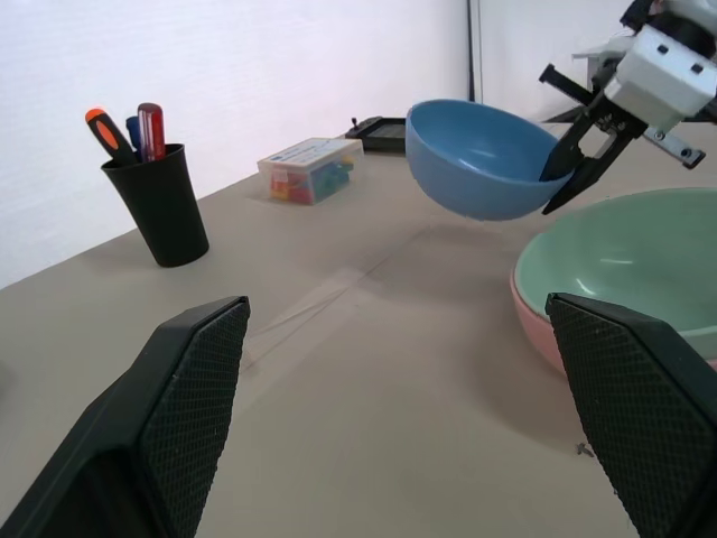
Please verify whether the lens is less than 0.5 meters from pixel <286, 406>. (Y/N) Y
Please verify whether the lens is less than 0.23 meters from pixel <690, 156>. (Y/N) N
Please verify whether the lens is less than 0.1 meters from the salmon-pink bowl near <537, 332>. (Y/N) N
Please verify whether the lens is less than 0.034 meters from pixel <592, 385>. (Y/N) N
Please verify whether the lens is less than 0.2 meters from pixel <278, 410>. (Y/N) N
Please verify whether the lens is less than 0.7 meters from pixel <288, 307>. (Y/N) Y
